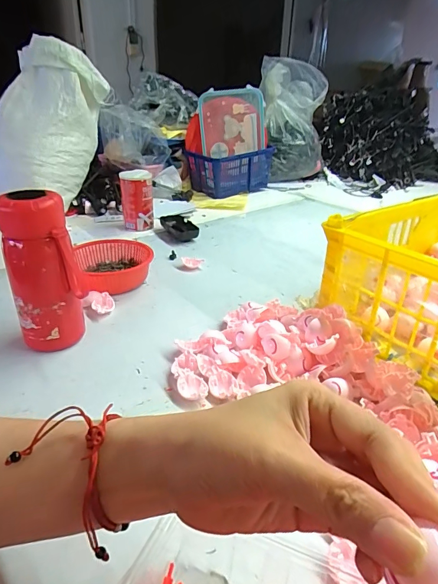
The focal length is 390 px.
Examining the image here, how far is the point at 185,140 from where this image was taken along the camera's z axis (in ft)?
3.516

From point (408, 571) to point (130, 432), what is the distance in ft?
0.437

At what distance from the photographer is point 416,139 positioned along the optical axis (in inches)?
50.92

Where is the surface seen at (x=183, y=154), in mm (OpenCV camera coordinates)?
(-99, -382, 1090)

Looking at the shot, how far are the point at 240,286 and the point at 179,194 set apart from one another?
20.18 inches

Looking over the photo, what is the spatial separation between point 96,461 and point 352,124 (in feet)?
4.421

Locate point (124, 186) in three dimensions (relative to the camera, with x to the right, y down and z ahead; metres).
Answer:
(-0.190, -0.212, 0.791)

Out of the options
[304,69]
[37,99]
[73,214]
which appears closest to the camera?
[37,99]

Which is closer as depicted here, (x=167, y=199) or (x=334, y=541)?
(x=334, y=541)

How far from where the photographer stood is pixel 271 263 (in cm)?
70.3

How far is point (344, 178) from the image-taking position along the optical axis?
1.302m

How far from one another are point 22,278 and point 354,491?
1.504 ft

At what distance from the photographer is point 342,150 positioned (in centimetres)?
131.3

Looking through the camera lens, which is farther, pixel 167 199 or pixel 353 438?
pixel 167 199

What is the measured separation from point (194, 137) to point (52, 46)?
1.358ft

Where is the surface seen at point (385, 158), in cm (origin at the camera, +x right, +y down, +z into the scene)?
(52.6, -42.2, 124.3)

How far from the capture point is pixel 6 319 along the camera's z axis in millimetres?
519

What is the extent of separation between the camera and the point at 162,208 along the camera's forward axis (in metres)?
1.039

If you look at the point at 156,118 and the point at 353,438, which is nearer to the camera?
the point at 353,438

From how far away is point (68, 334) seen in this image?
0.472 metres

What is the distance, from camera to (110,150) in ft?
3.591

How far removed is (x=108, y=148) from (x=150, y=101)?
17.6cm

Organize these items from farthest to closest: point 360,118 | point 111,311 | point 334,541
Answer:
1. point 360,118
2. point 111,311
3. point 334,541
